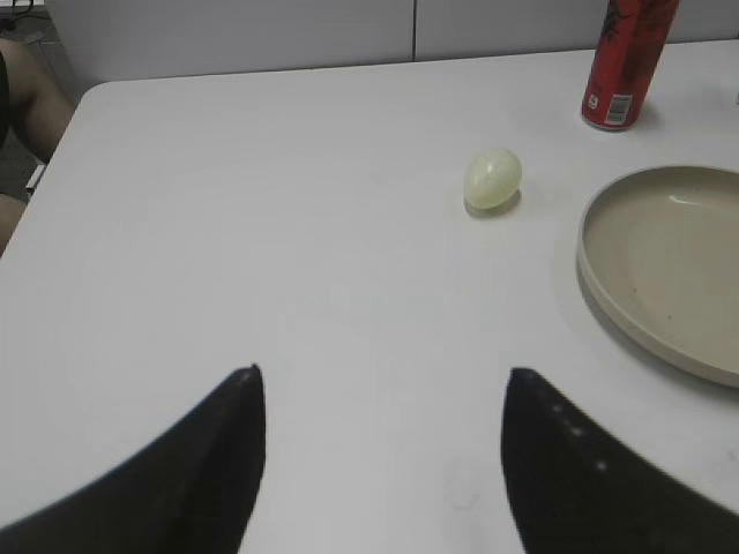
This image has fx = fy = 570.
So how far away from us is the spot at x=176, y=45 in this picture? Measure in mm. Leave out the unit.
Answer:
635
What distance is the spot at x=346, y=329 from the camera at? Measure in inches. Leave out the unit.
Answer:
15.8
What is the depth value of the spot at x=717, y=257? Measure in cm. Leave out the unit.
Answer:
42.5
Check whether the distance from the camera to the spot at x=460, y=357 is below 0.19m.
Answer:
no
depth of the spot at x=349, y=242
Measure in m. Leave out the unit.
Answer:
0.460
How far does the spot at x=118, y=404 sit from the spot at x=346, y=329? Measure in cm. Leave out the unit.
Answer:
15.7
